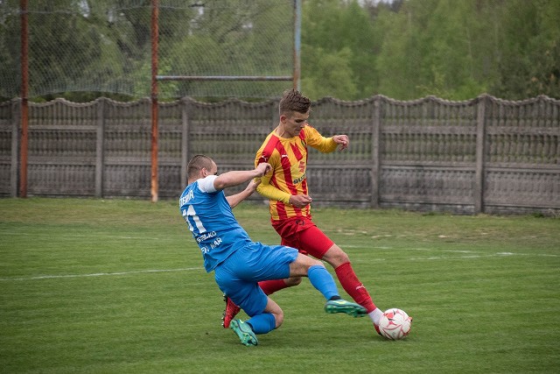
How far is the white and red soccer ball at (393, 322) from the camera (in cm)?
1645.3
